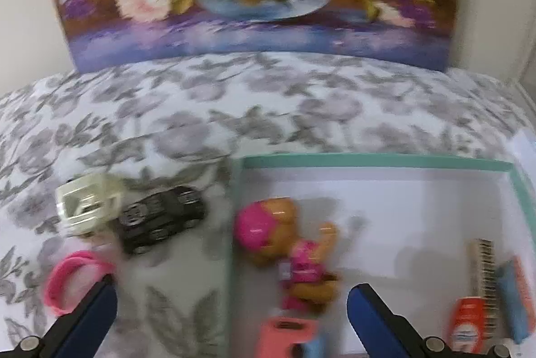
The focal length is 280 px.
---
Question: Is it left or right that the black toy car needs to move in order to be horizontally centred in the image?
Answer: Right.

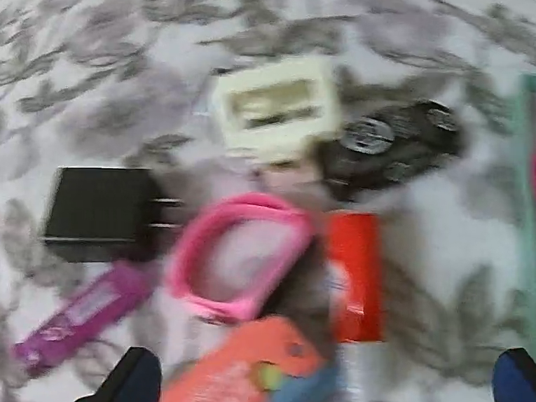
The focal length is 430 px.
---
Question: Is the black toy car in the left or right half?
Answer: Right.

